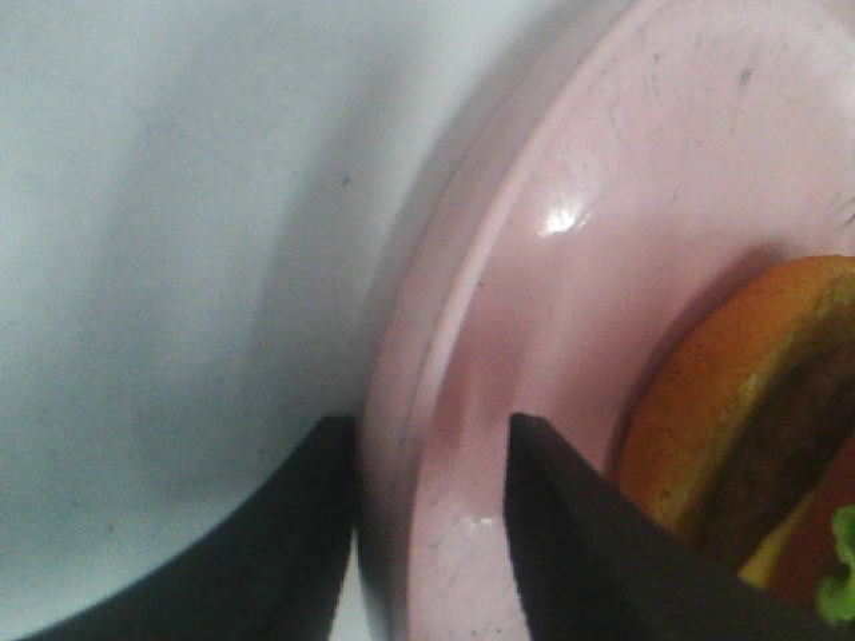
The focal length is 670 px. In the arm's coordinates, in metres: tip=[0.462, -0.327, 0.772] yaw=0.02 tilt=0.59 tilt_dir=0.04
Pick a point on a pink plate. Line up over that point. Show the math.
Pink plate: at (601, 241)
Spot straight below the gripper: (420, 460)
Offset right in the image ≈ 0.045 m
Offset up in the image ≈ 0.035 m
Image right, in the arm's axes = (cos(yaw), sin(yaw)) = (cos(0.02), sin(0.02)) = (1.000, 0.020)
Image up, in the arm's axes = (-sin(yaw), cos(yaw)) = (-0.020, 1.000)
Move = offset right * image right + offset up * image up = 0.045 * (1.000, 0.020) + 0.035 * (-0.020, 1.000) = (0.044, 0.036) m
New position = tip + move = (0.462, -0.327) + (0.044, 0.036) = (0.506, -0.291) m
Length of the move = sqrt(0.044^2 + 0.036^2) = 0.057 m
Lined up already (within 0.02 m)? 0.057 >= 0.02, so no
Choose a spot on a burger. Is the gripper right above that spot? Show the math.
Burger: at (750, 415)
Spot straight below the gripper: (420, 460)
Offset right in the image ≈ 0.065 m
Offset up in the image ≈ 0.001 m
Image right, in the arm's axes = (cos(yaw), sin(yaw)) = (cos(0.02), sin(0.02)) = (1.000, 0.020)
Image up, in the arm's axes = (-sin(yaw), cos(yaw)) = (-0.020, 1.000)
Move = offset right * image right + offset up * image up = 0.065 * (1.000, 0.020) + 0.001 * (-0.020, 1.000) = (0.065, 0.002) m
New position = tip + move = (0.462, -0.327) + (0.065, 0.002) = (0.527, -0.325) m
Length of the move = sqrt(0.065^2 + 0.002^2) = 0.065 m
Lined up (within 0.02 m)? 0.065 >= 0.02, so no
